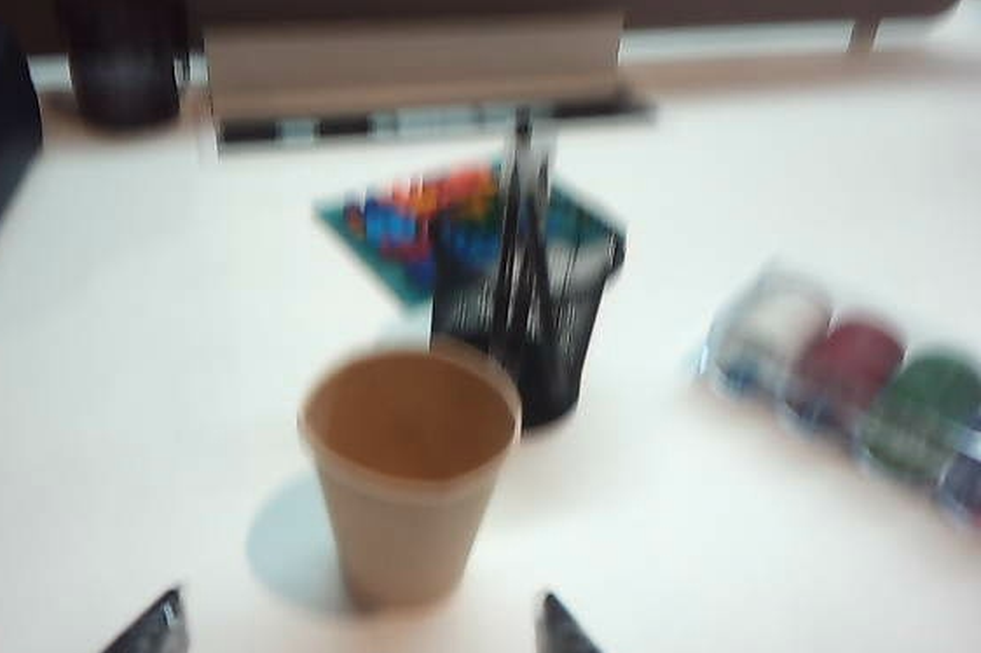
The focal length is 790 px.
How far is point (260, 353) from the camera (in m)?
0.43
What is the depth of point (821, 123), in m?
0.69
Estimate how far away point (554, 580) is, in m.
0.33
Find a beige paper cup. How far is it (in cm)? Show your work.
Location: (409, 430)
Endpoints: (391, 349), (458, 580)
Size in the image = √((458 - 391)² + (580 - 349)²) = 241 px
Physical size ≈ 9.3 cm
Distance from the camera = focal length × physical size / size in the image = 790 × 9.3 / 241 = 30.5 cm
